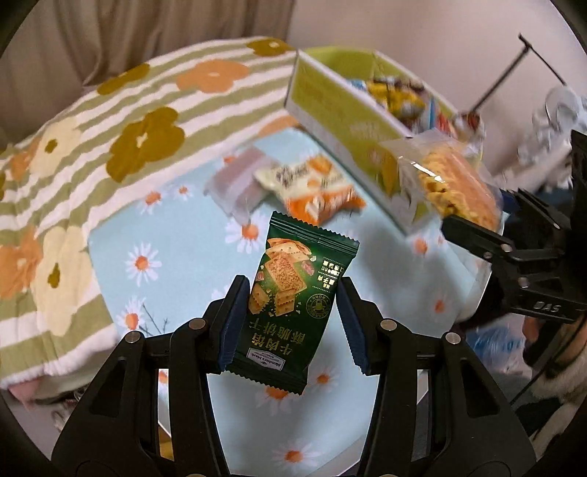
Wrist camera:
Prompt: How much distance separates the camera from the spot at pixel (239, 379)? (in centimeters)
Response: 19.4

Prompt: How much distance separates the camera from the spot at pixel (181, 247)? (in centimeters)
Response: 24.4

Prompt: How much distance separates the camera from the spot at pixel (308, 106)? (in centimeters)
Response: 32.1

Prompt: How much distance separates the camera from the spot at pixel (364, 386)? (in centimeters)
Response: 20.9

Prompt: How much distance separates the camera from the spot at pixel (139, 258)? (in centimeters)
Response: 22.5

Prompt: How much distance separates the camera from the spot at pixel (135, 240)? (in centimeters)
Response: 23.4

